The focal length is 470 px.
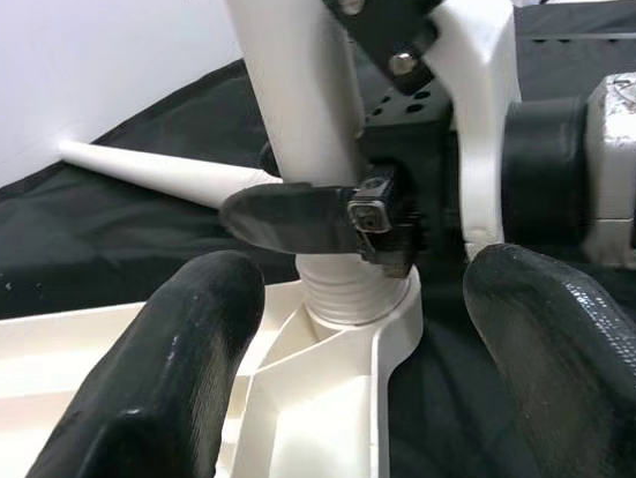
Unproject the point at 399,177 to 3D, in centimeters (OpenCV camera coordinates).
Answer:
(2.5, -1.9, 14.0)

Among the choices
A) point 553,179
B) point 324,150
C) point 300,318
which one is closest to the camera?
point 553,179

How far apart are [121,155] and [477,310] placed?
0.370 meters

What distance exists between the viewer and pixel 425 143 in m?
0.133

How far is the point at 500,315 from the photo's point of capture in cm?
8.4

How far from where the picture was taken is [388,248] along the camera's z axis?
146 mm

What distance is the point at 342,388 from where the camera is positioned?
0.191 metres

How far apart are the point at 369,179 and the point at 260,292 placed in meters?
0.061

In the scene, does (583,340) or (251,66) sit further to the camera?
(251,66)

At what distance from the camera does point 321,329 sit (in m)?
0.203

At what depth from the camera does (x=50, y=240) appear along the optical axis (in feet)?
1.165

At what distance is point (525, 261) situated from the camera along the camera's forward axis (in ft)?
0.269

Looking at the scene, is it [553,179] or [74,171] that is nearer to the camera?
[553,179]

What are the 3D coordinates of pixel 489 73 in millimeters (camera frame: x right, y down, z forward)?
(42, -41, 113)

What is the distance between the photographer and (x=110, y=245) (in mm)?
322

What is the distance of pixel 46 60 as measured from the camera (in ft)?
1.521

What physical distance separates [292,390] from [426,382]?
55mm

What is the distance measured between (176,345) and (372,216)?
3.25 inches

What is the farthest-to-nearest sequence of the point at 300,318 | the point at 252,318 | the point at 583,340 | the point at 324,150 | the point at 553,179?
the point at 300,318, the point at 324,150, the point at 553,179, the point at 252,318, the point at 583,340

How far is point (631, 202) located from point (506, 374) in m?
0.066

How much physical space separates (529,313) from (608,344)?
14 mm

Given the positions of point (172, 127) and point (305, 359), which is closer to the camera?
point (305, 359)

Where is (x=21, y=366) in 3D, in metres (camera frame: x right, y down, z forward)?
(-0.162, 0.070, 0.250)
